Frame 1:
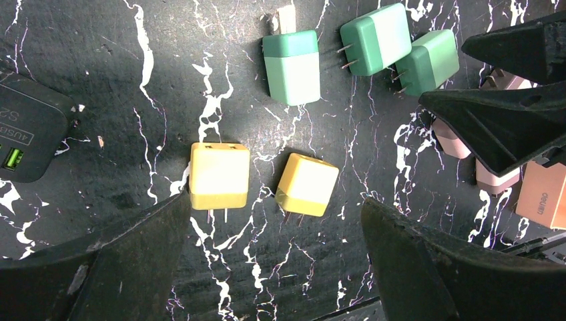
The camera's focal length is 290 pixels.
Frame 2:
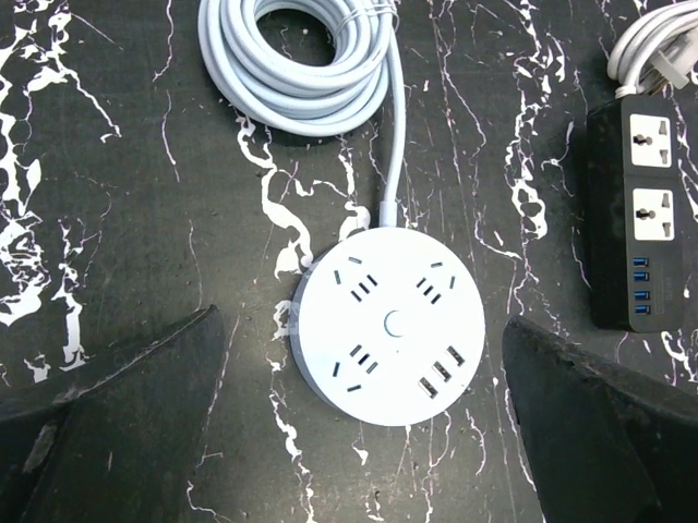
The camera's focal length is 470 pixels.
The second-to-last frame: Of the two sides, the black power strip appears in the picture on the left.
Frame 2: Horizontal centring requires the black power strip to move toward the left.
